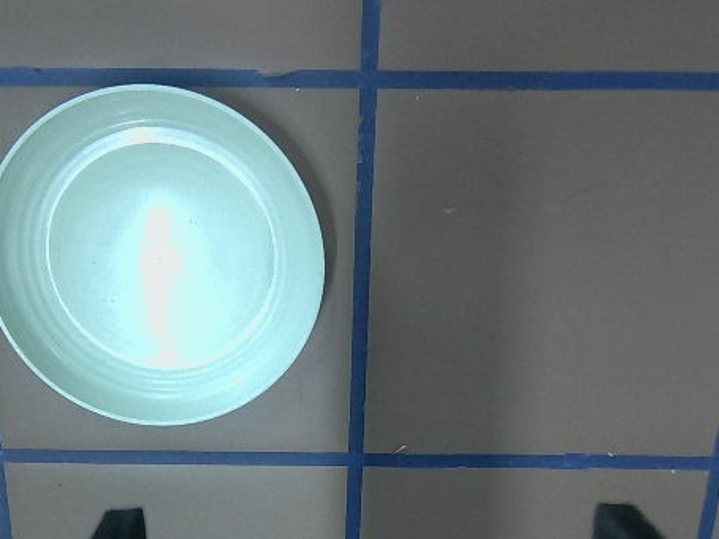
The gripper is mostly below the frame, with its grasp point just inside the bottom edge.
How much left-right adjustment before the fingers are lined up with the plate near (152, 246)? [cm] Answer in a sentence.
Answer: To be in line with the plate near (152, 246), the fingertips should slide 11.5 centimetres to the left.
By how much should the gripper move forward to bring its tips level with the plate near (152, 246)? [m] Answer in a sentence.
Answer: Ignoring sideways offset, the plate near (152, 246) is ahead of the fingertips along the gripper's axis by 0.295 metres.
